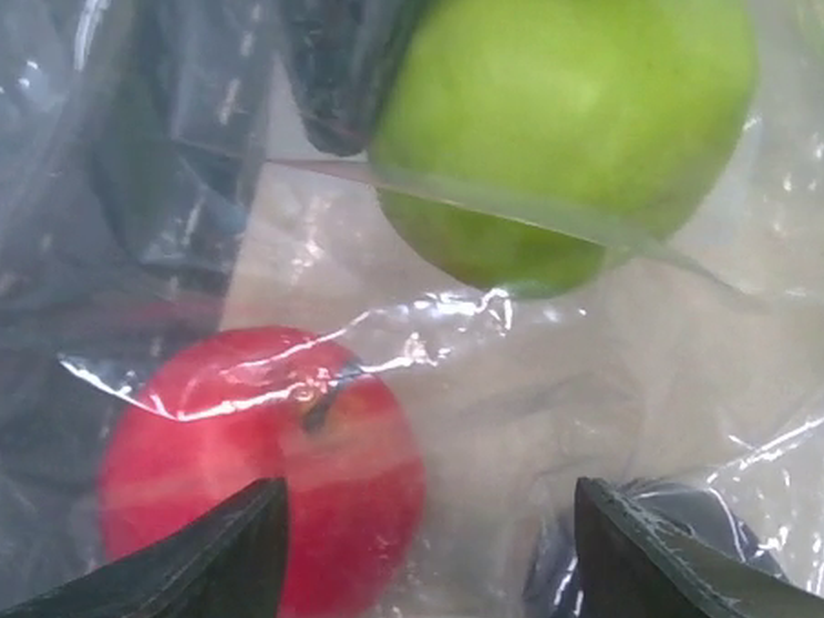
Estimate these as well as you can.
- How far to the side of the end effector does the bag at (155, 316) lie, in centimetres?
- 8.5 centimetres left, more or less.
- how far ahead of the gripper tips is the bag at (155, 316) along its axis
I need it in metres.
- Around 0.096 metres to go.
